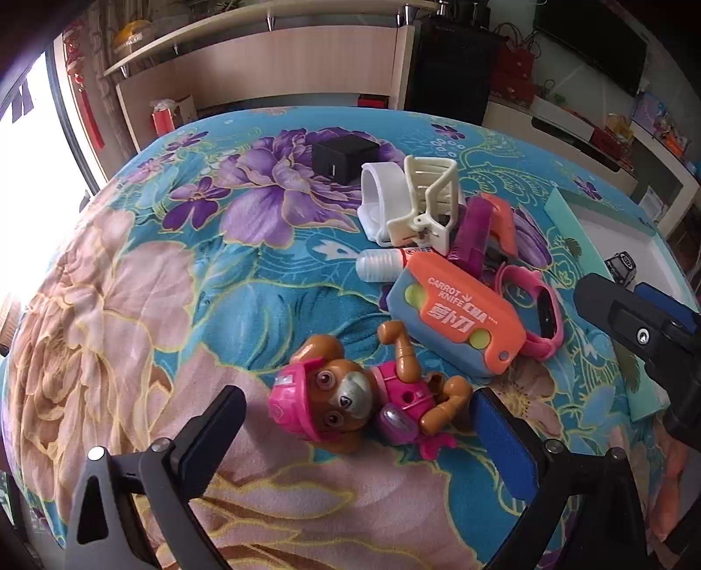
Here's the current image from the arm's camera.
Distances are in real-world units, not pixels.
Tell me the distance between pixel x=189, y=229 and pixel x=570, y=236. 32.6 cm
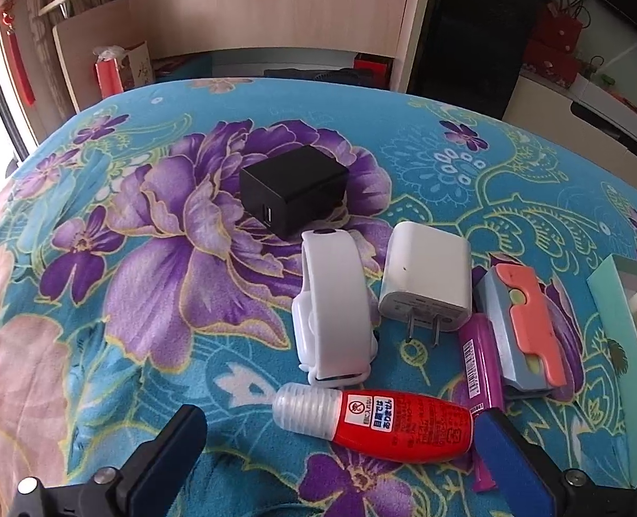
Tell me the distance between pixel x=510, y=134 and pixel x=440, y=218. 18.0 cm
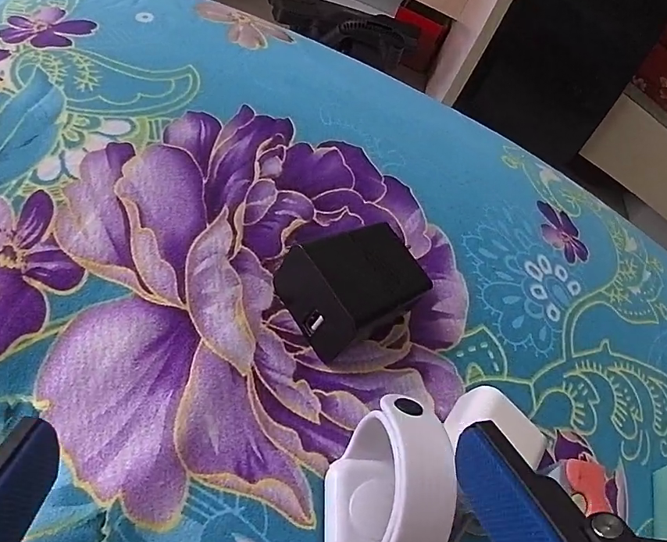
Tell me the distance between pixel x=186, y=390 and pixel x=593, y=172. 150.9 cm
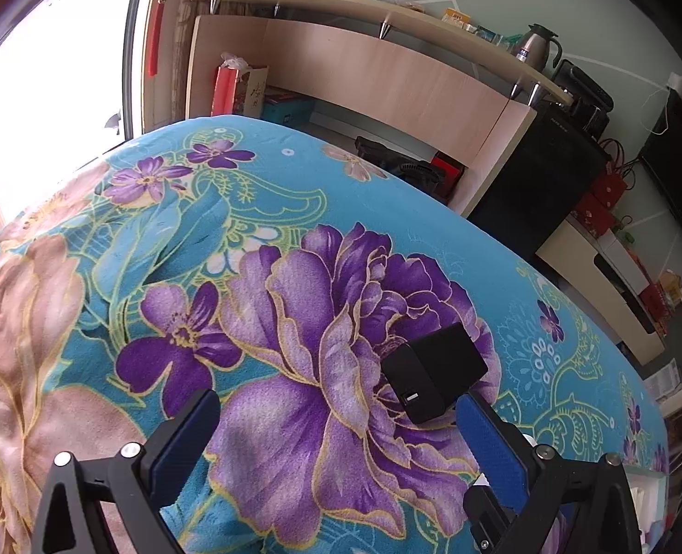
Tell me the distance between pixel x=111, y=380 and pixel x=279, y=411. 8.6 cm
